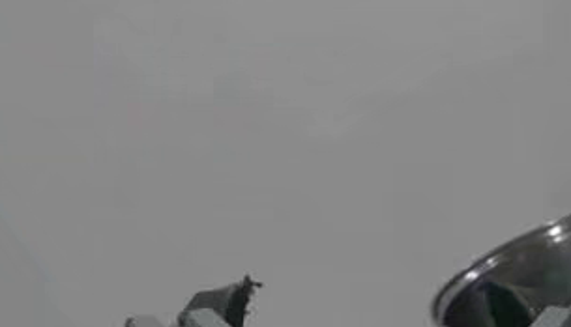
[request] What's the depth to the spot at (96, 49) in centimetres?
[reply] Approximately 68.4 cm
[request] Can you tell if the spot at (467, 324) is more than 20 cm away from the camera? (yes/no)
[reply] Yes
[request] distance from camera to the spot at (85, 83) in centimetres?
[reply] Approximately 68.4 cm
